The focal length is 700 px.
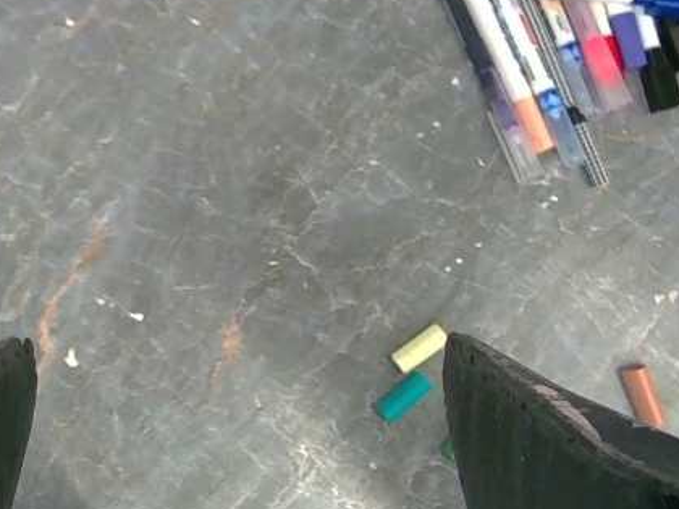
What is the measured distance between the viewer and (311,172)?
402 mm

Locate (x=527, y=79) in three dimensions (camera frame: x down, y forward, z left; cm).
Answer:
(-9.4, 39.3, -9.9)

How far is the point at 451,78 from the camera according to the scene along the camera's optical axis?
404 mm

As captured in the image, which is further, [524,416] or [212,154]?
[212,154]

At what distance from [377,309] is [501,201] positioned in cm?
9.0

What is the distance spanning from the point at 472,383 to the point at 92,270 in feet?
1.040

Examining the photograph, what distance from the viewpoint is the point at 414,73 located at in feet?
1.329

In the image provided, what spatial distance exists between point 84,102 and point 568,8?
279 millimetres

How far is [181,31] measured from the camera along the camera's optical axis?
410 millimetres

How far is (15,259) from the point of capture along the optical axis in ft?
1.316

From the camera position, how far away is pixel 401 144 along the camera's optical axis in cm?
40.2

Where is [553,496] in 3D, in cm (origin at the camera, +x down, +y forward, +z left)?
(3.3, 10.0, -2.9)

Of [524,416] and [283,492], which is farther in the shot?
[283,492]

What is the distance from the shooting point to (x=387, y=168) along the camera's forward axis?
40.1 centimetres

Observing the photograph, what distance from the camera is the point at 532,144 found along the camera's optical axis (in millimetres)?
394

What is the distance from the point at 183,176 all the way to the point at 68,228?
0.076 m

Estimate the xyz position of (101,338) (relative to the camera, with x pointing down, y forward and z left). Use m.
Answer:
(0.049, 0.396, 0.140)

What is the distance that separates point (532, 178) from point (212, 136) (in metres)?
0.181

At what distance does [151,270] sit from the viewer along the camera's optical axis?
0.399 m

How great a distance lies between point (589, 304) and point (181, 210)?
9.06 inches
